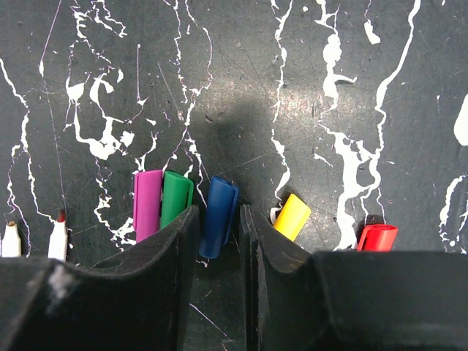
Input: Was the camera aimed too far left to have the red cap at (377, 238) centred?
Output: yes
Input: From the camera's view, is it false that the red cap at (377, 238) is to the left of the gripper?
Output: yes
Input: If the robot grabbed at the view's centre and missed the purple cap at (147, 202), which way should the next attempt move, right or left?
Output: left
